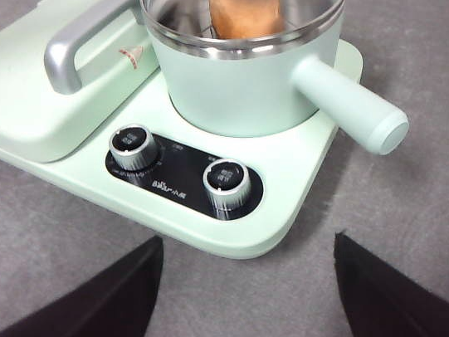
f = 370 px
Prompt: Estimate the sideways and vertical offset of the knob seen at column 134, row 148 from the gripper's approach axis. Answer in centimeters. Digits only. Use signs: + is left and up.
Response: (+8.7, -2.5)

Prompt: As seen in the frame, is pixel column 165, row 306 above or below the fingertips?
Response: below

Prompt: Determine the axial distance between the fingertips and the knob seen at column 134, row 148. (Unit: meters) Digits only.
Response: 0.166

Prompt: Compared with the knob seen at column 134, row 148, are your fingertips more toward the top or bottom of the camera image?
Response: bottom

